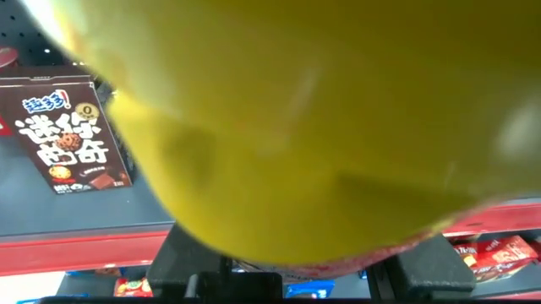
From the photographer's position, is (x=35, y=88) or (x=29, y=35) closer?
(x=35, y=88)

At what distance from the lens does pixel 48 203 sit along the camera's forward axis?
0.328 meters

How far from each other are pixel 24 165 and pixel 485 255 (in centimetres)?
91.1

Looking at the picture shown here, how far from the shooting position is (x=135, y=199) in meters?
0.340

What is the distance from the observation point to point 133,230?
31.3 cm

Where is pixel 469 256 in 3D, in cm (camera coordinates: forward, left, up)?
(64.2, -46.8, -23.9)

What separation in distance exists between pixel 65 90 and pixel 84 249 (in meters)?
0.172

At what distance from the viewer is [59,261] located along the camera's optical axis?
0.301m

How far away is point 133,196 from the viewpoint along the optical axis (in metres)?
0.344

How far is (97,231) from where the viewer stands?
1.011 ft

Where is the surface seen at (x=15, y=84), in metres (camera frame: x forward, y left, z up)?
(0.250, 0.232, 0.063)

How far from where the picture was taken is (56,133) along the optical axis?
28.5cm

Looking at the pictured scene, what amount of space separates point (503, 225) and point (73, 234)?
54.8 cm

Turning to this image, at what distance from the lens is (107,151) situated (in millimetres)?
313

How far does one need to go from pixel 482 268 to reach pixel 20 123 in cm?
87.9

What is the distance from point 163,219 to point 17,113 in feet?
0.578

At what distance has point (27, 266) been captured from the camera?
0.298 metres

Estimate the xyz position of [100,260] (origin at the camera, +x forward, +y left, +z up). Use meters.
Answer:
(0.306, 0.189, -0.118)
